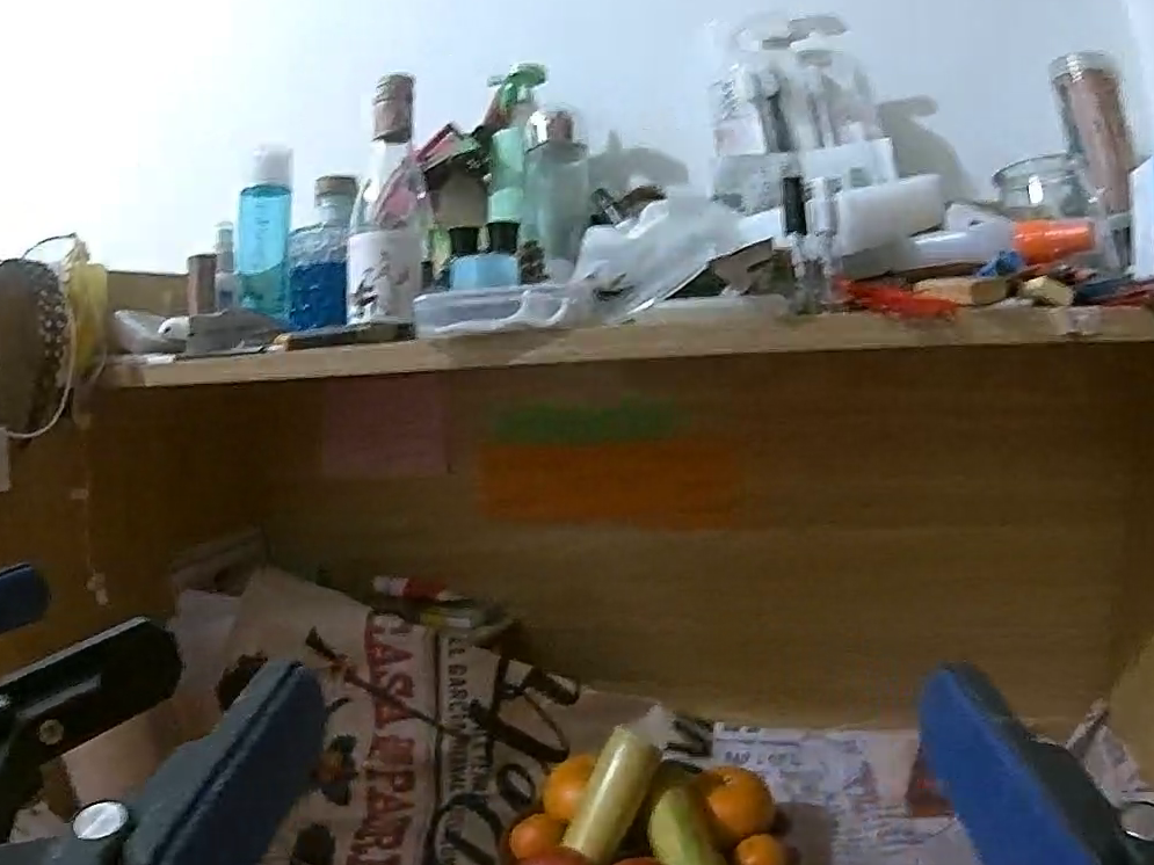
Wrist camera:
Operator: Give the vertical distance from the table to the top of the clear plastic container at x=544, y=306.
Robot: Its top is 35.4 cm up.
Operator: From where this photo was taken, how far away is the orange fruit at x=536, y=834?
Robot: The orange fruit at x=536, y=834 sits about 40.6 cm away.
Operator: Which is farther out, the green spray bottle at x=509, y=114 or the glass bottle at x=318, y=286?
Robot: That would be the green spray bottle.
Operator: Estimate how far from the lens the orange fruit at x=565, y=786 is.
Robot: Somewhere near 44.1 cm.
